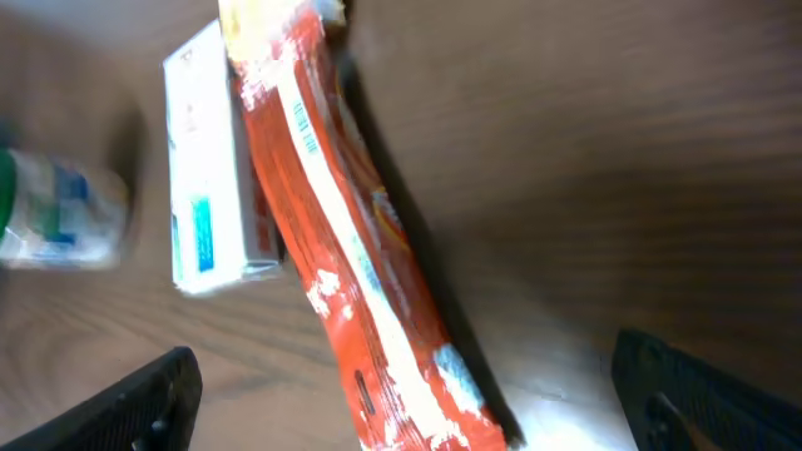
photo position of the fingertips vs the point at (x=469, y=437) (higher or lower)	higher
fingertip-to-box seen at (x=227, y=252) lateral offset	left 7.2 centimetres
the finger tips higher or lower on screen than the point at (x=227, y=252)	lower
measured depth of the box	17.0 centimetres
